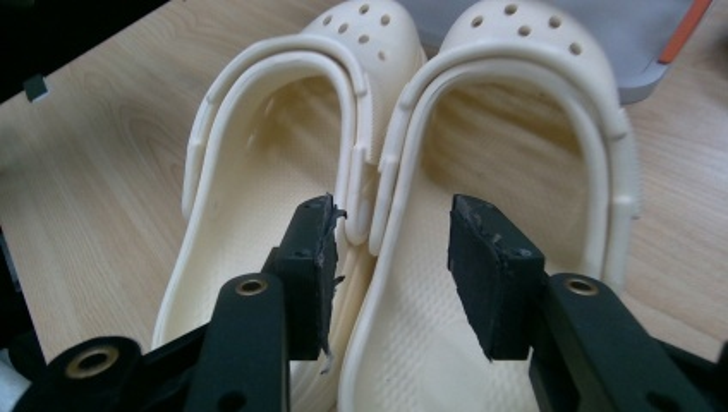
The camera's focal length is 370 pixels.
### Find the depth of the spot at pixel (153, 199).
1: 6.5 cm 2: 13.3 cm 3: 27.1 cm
3

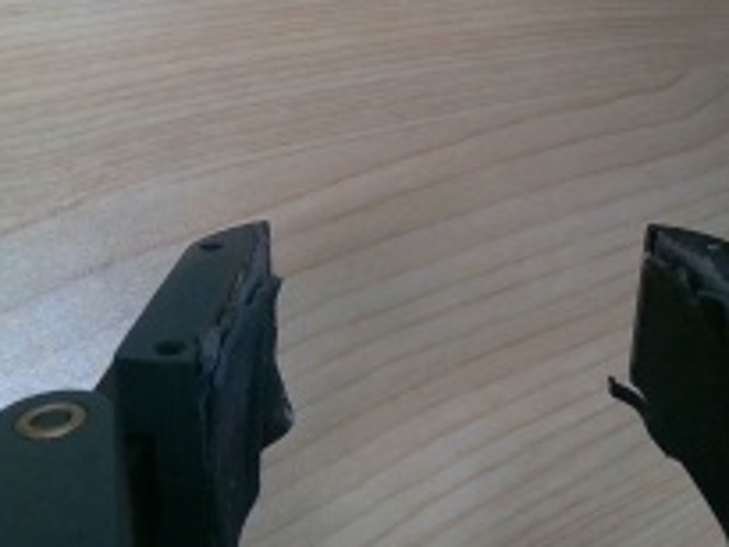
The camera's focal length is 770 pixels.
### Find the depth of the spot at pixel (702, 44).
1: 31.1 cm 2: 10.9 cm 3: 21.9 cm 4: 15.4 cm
3

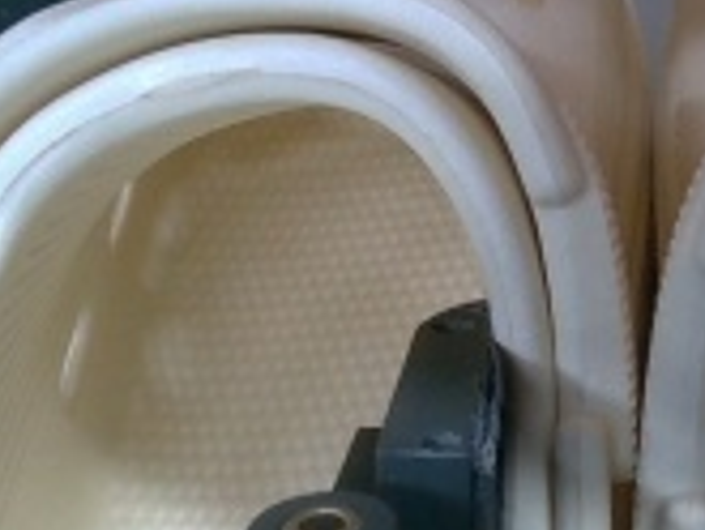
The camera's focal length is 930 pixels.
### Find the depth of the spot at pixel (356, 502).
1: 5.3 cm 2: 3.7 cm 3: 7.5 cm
3

